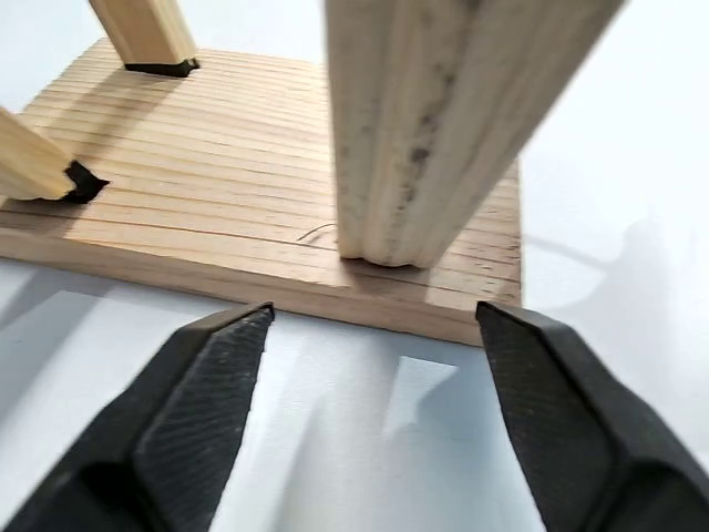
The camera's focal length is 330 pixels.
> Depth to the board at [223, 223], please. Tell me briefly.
Roughly 140 mm.
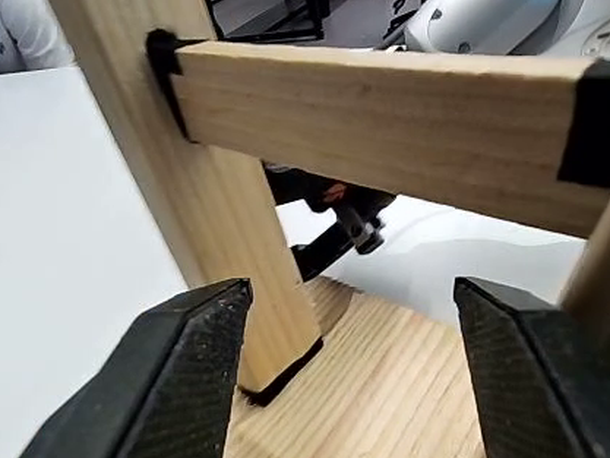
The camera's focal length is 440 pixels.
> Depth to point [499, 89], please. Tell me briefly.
Roughly 73 mm.
